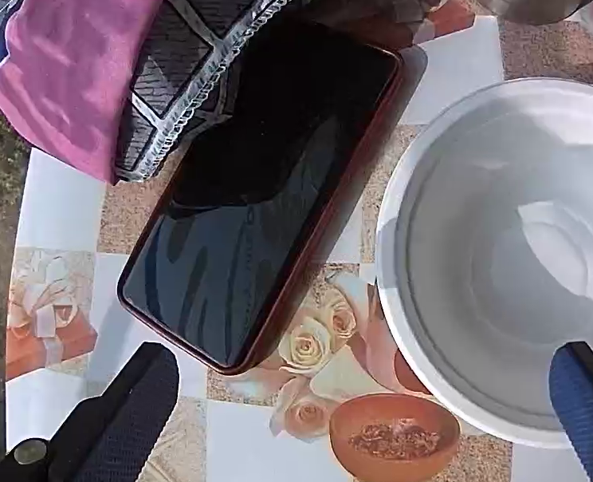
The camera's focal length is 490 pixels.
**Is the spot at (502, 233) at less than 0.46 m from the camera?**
Yep.

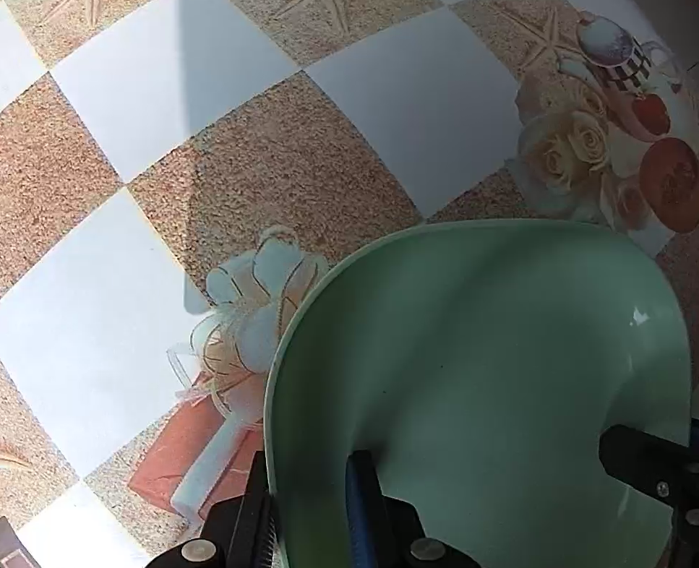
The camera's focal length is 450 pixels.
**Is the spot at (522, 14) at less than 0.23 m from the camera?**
Yep.

